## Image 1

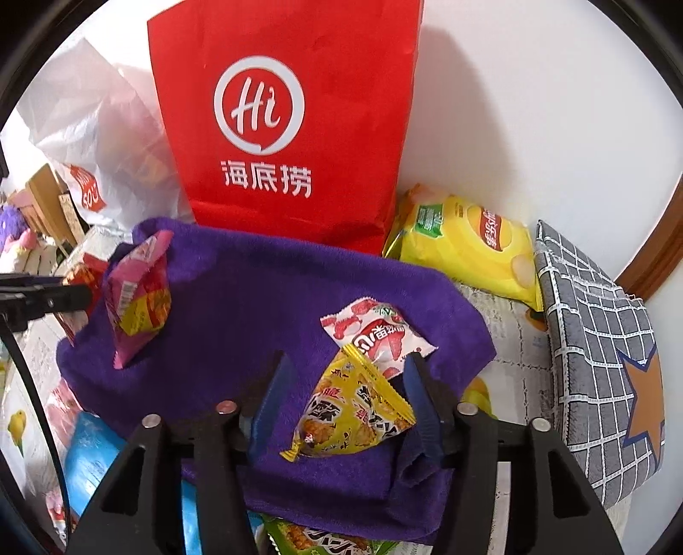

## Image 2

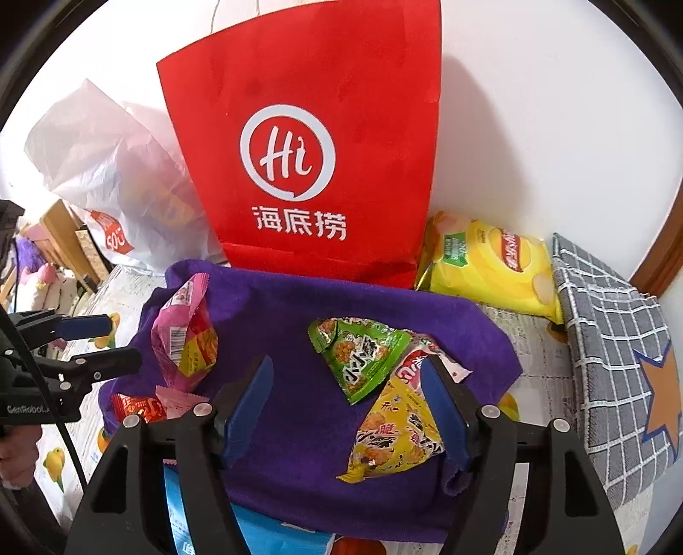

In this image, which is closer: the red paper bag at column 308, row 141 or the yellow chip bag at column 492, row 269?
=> the red paper bag
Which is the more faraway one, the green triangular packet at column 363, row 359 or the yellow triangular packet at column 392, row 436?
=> the green triangular packet
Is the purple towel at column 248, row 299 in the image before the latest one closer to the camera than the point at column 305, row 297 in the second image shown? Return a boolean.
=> true
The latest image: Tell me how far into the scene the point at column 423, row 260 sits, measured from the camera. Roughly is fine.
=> 262 mm
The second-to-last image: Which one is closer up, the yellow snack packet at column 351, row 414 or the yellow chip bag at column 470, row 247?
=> the yellow snack packet
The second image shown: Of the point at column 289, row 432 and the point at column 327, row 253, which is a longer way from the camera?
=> the point at column 327, row 253
